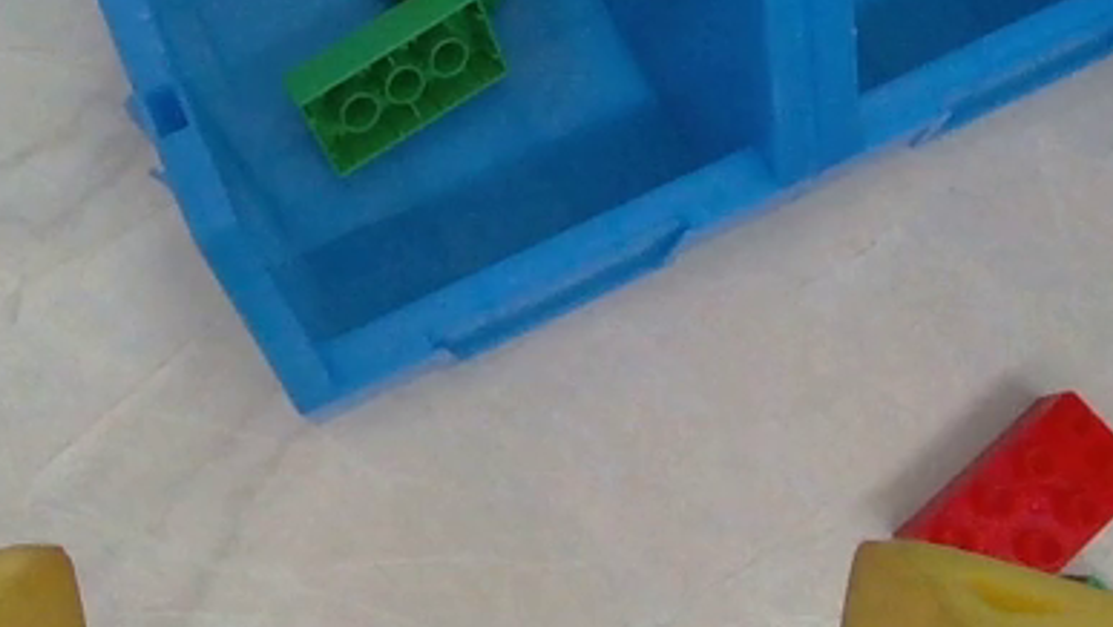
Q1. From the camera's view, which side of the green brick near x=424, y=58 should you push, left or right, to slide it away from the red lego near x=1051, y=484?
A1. right

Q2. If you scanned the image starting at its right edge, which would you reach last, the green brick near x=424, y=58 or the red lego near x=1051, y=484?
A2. the green brick

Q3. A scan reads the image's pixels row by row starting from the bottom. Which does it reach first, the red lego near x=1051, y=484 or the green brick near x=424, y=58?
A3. the red lego

